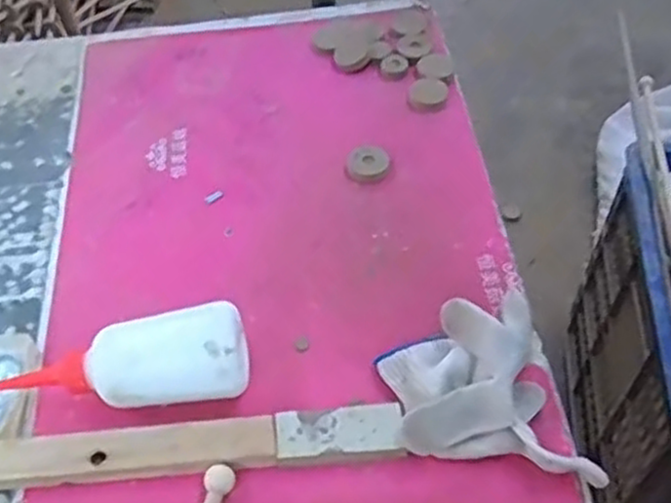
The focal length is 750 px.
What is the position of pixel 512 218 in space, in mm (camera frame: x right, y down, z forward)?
(333, -61, 1413)

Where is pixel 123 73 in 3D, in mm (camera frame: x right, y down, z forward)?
(-203, -171, 709)

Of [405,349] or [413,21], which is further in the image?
[413,21]

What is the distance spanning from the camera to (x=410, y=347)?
1.665 feet

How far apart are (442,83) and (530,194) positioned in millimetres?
799

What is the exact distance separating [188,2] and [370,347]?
1571 mm

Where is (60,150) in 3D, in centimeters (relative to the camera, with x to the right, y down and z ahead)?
(-24.4, -9.0, 65.5)

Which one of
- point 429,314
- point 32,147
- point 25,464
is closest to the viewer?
point 25,464

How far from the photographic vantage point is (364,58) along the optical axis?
2.284ft

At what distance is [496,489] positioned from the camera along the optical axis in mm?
460

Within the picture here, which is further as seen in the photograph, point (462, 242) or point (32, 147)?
point (32, 147)

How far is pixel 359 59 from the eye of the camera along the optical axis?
27.43 inches

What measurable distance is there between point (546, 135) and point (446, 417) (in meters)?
1.151

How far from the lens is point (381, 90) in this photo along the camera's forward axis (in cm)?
68.1

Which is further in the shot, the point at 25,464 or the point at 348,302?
the point at 348,302

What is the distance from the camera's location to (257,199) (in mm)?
613

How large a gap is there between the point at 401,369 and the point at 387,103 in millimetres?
276

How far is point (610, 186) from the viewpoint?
134.9cm

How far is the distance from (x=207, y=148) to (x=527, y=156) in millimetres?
942

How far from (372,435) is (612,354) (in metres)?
0.649

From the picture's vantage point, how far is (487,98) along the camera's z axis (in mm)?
1475

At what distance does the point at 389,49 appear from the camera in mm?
705

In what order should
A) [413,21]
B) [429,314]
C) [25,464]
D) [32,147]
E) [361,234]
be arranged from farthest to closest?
[413,21]
[32,147]
[361,234]
[429,314]
[25,464]
